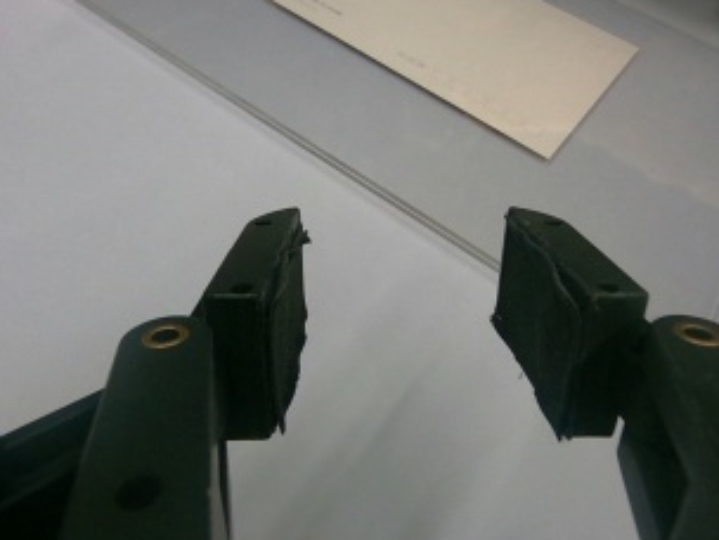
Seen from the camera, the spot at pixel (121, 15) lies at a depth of 25 centimeters.
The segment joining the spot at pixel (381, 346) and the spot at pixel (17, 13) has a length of 23 centimeters.
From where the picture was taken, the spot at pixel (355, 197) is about 20 centimeters away.
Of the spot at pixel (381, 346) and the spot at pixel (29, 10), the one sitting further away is the spot at pixel (29, 10).
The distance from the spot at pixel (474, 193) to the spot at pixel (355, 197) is 5 centimeters.
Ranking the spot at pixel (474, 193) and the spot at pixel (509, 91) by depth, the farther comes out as the spot at pixel (509, 91).
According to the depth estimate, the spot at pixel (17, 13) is 24 centimeters from the camera.
